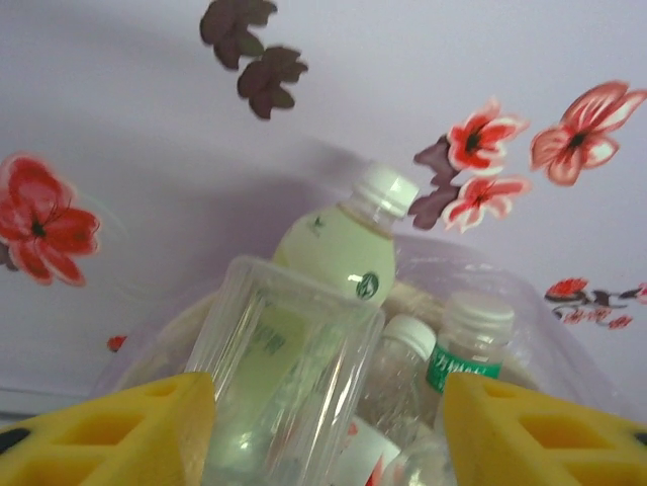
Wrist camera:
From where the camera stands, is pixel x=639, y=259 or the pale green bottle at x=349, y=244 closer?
The pale green bottle at x=349, y=244 is nearer.
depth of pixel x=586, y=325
About 0.391m.
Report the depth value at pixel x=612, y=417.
Around 0.068m.
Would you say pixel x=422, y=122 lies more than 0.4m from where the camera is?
No
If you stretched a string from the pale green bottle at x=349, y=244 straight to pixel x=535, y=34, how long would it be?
It comes to 0.147m.
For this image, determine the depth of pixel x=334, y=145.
Its depth is about 0.240m.
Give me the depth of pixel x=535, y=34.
Looks like 0.202m.
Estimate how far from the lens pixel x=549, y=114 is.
Depth: 0.233m.
